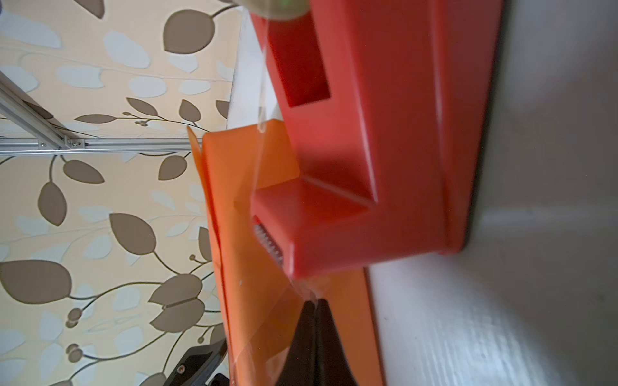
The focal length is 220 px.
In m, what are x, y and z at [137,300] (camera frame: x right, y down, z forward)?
(-0.511, 0.302, 0.615)

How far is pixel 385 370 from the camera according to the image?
124mm

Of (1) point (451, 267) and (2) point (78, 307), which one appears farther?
(2) point (78, 307)

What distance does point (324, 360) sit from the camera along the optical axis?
0.218 feet

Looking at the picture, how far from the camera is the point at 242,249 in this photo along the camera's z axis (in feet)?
0.332

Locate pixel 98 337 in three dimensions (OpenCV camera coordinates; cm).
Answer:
(-57.3, 36.8, 56.5)

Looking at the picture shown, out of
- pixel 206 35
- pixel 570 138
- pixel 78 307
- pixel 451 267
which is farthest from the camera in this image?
pixel 78 307

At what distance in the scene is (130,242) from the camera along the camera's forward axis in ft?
2.094

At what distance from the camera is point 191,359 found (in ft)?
0.676

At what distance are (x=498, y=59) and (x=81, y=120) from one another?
2.691ft

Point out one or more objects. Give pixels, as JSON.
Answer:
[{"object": "clear tape strip", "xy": [262, 128]}]

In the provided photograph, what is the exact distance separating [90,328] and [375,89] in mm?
872

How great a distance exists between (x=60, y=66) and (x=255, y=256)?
0.586 m

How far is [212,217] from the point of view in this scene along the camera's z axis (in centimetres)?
11.3

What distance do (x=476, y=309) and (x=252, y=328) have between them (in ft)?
0.299

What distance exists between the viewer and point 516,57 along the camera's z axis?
0.061 metres

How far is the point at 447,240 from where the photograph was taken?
0.071 meters

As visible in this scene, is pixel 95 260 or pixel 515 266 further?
pixel 95 260
